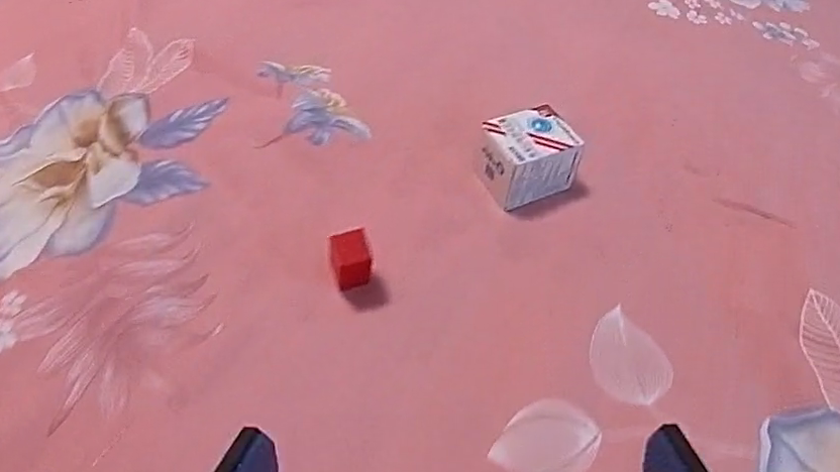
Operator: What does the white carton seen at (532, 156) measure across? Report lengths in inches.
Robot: Best guess: 2.6 in.
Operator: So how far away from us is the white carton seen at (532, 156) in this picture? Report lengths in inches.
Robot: Estimated at 14.8 in.
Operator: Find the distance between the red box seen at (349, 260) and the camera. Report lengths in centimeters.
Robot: Looks like 33.9 cm.
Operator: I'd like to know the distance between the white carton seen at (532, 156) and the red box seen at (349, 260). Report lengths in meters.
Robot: approx 0.130 m
